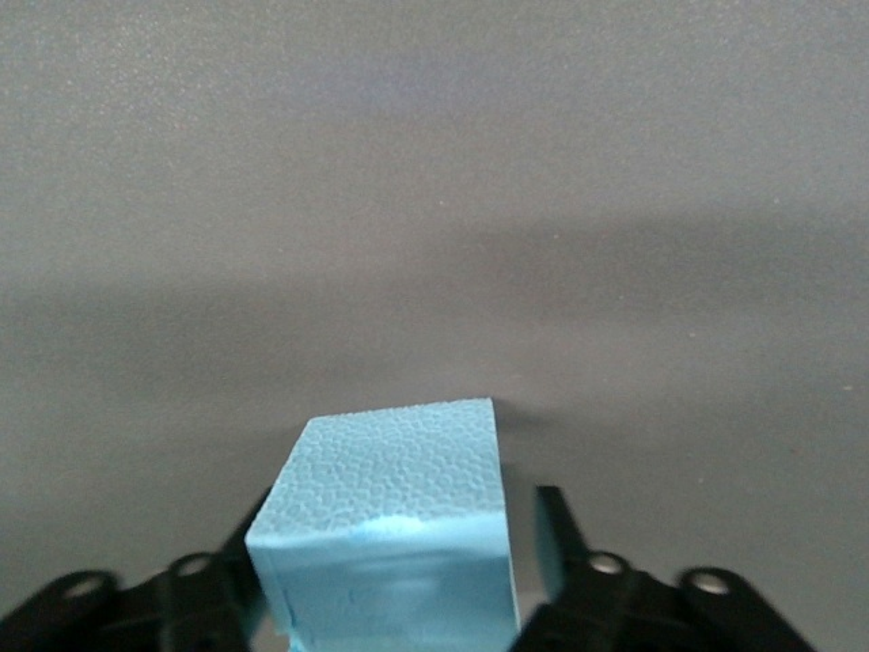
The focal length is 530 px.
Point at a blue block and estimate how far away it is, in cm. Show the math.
Location: (378, 544)
Opposite edges: (250, 551), (505, 523)
Span in pixels = √((505 - 250)² + (551 - 523)²) = 257 px
Actual span ≈ 5.6 cm
Depth = focal length × actual span / span in pixels = 530 × 5.6 / 257 = 11.5 cm
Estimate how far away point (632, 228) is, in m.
0.15
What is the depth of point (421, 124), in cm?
14.2
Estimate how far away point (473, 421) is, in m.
0.15
